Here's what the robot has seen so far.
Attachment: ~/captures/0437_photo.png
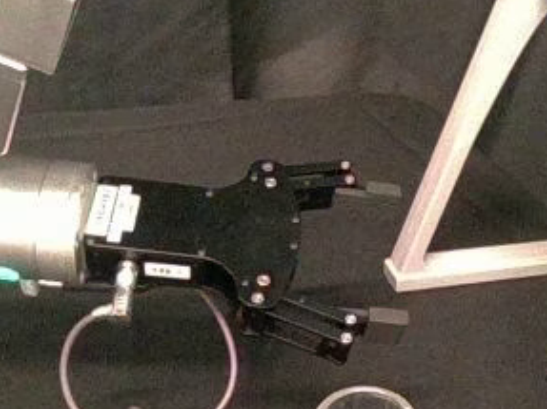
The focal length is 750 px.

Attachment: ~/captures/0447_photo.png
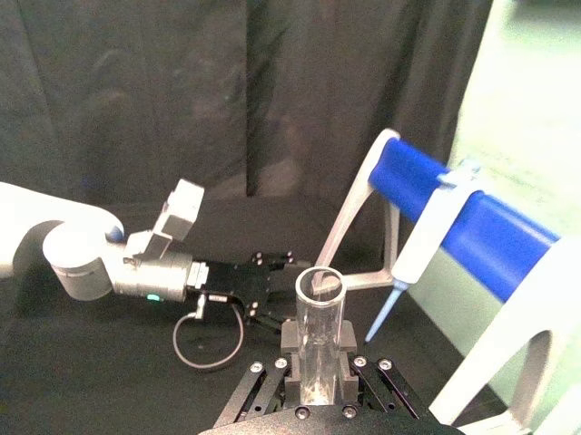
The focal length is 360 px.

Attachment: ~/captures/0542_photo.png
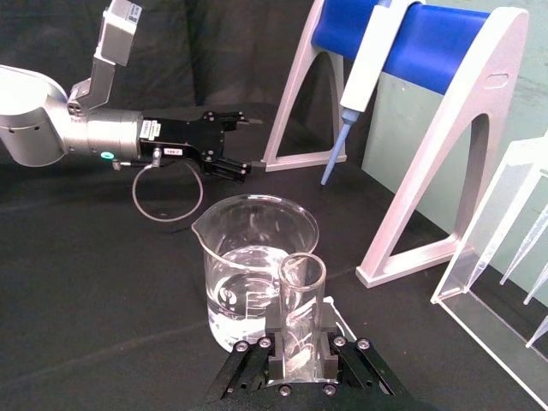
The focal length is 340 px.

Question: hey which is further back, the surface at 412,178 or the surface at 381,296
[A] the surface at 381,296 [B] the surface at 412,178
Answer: [A]

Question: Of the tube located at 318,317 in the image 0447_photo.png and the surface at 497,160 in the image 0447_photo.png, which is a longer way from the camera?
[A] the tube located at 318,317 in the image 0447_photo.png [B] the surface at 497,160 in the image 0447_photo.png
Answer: [B]

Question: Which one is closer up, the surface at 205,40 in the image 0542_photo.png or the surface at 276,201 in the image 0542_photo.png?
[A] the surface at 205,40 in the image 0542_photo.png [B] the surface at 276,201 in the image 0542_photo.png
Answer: [B]

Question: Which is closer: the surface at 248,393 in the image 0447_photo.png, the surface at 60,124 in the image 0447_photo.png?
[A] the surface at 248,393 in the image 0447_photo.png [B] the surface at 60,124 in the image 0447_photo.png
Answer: [A]

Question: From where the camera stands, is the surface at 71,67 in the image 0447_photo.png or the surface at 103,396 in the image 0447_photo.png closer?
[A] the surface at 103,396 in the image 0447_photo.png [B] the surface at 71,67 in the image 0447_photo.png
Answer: [A]

